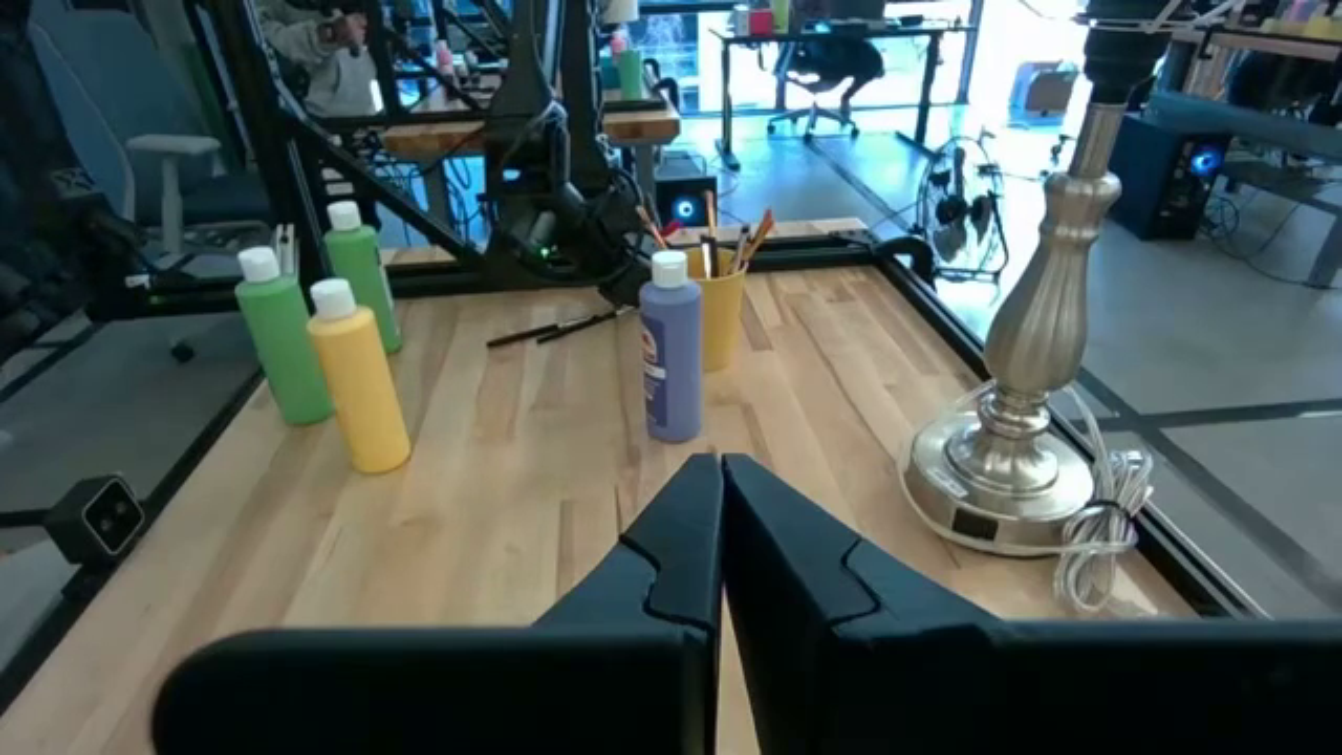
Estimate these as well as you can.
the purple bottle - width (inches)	1.8
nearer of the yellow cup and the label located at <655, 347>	label
